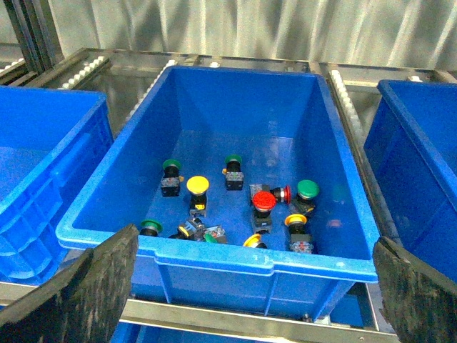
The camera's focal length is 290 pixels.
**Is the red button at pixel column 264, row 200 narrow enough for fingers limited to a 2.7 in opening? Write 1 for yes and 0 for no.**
1

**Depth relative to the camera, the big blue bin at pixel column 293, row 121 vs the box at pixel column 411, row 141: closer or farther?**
Farther.

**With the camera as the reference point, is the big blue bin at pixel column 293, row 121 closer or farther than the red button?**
Farther.

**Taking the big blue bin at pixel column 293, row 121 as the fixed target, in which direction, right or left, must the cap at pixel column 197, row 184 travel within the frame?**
Right.

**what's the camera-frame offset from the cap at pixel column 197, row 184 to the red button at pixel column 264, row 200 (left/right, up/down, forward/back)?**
Right by 4.7 in; down by 1.1 in; back by 1.2 in.

